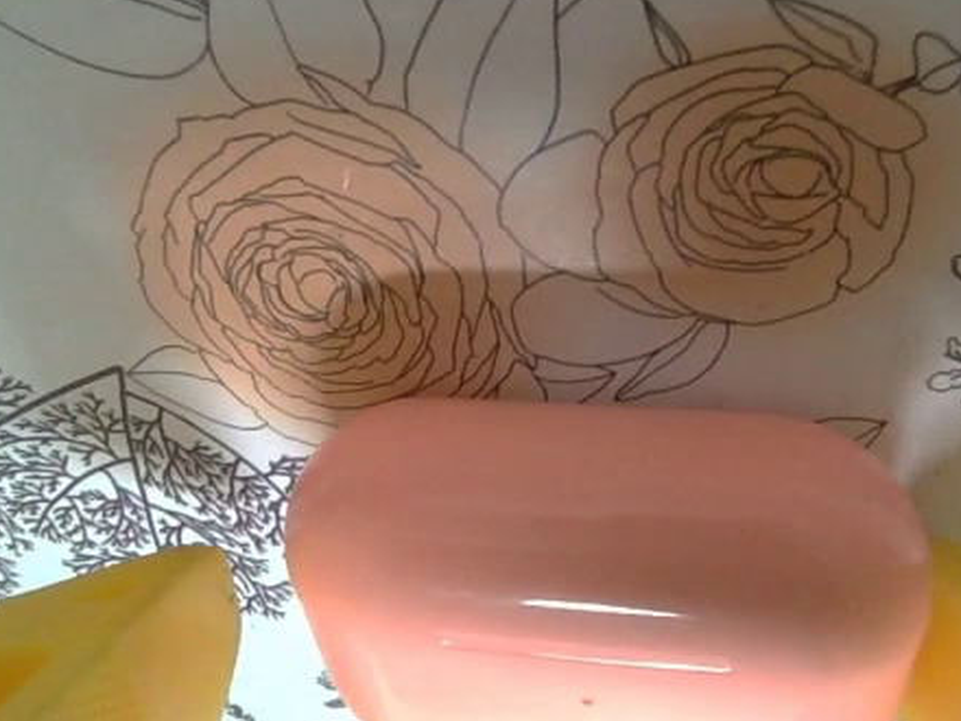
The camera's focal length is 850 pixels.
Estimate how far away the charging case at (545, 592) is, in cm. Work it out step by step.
Actual span ≈ 5.6 cm
Edge pixels: (293, 580), (930, 611)
Span in the image = √((930 - 293)² + (611 - 580)²) = 638 px
Depth = focal length × actual span / span in the image = 850 × 5.6 / 638 = 7.5 cm
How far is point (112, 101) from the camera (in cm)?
7.6
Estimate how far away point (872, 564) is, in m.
0.07
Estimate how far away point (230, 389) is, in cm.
9.3
